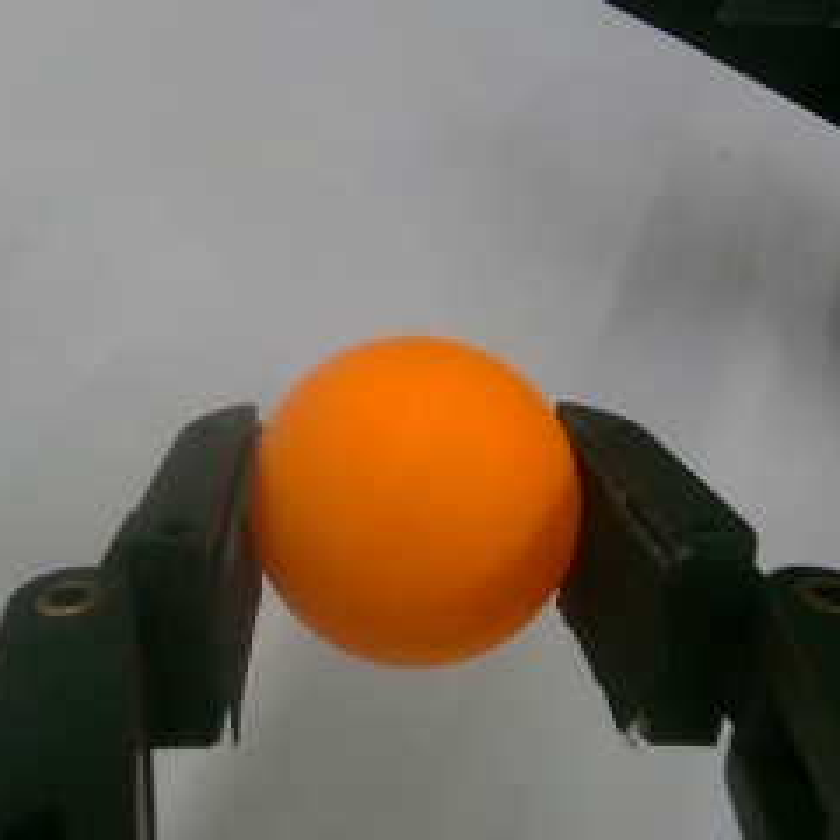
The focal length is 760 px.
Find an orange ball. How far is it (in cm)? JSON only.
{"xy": [418, 481], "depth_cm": 7.0}
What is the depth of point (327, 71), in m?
0.294
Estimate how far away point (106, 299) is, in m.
0.208
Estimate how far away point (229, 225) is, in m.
0.236
